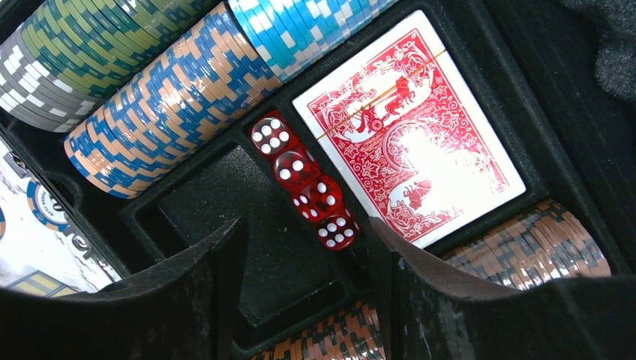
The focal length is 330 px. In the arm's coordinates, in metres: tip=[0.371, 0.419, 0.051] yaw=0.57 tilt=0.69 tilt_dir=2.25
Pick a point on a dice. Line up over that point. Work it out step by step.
Dice: pixel (316, 200)
Going straight down, the gripper lands at: (309, 220)
Gap right in the image ≈ 0.004 m
Gap up in the image ≈ 0.009 m
Image right, in the arm's axes = (cos(yaw), sin(yaw)) = (cos(0.57), sin(0.57)) = (0.842, 0.540)
Image up, in the arm's axes = (-sin(yaw), cos(yaw)) = (-0.540, 0.842)
Move = gap right * image right + gap up * image up = 0.004 * (0.842, 0.540) + 0.009 * (-0.540, 0.842) = (-0.001, 0.010) m
New position = tip + move = (0.371, 0.419) + (-0.001, 0.010) = (0.370, 0.429) m
Distance to move = sqrt((-0.001)^2 + 0.010^2) = 0.010 m
Already lined up (within 0.02 m)? 0.010 < 0.02, so yes
